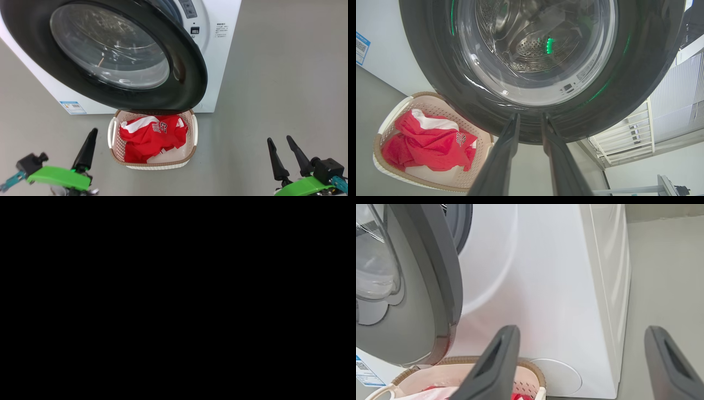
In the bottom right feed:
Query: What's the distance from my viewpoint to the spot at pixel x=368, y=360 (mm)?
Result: 716 mm
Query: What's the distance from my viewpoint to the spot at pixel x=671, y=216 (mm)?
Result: 1124 mm
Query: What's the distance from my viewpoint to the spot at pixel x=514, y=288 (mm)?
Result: 464 mm
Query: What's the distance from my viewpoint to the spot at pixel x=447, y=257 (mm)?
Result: 323 mm
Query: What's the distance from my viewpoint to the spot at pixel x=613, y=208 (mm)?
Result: 600 mm
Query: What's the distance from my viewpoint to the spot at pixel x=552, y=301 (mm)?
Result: 457 mm
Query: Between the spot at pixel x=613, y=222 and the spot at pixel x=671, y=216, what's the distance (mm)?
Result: 664 mm
